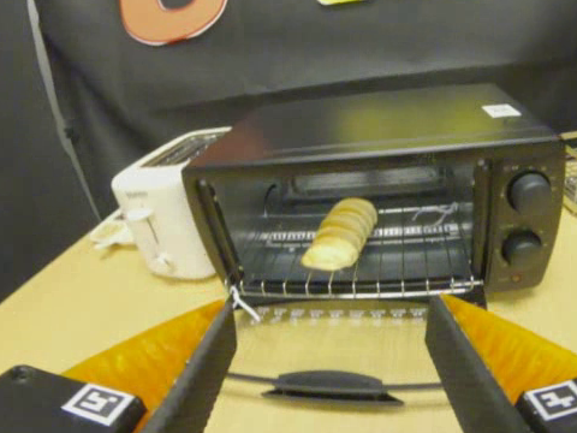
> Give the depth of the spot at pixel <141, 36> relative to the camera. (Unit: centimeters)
Approx. 72.6 centimeters.
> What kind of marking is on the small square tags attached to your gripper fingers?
Black and white marker patterns
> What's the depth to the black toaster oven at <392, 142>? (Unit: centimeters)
Approx. 29.6 centimeters.
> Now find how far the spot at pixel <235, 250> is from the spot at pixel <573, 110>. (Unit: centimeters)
Approx. 70.3 centimeters.
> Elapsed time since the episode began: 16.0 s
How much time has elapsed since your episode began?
16.0 s have elapsed since the episode began.
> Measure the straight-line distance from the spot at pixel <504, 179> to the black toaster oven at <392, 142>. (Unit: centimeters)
Approx. 9.7 centimeters.
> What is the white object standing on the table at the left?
A toaster
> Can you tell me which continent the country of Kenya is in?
Kenya is in Africa.
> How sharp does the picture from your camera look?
Somewhat soft and grainy
